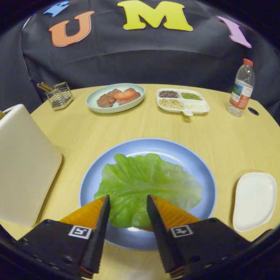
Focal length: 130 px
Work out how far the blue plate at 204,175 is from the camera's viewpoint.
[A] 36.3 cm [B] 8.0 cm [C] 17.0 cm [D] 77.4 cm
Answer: C
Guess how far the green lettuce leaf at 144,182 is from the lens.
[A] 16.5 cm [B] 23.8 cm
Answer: A
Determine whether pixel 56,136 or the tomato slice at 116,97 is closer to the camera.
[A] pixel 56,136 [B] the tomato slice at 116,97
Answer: A
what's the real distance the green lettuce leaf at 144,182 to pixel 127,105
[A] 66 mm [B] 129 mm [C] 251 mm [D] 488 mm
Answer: C
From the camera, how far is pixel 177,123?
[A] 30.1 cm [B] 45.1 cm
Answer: A
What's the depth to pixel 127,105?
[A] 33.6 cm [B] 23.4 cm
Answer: A
